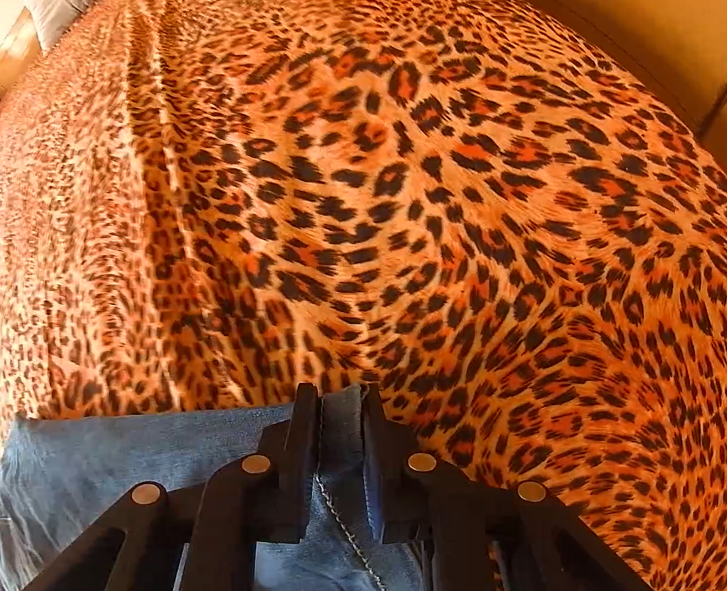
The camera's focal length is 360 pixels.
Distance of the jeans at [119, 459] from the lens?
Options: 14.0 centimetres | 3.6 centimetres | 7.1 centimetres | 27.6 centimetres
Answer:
14.0 centimetres
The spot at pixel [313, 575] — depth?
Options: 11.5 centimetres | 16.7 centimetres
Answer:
11.5 centimetres
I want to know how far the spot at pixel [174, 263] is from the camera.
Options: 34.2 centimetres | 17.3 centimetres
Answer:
17.3 centimetres
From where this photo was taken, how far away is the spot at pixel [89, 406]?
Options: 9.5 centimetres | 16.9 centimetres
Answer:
16.9 centimetres
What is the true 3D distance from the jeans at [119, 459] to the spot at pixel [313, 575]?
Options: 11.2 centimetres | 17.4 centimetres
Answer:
11.2 centimetres
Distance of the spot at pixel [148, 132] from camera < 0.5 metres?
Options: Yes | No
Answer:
Yes
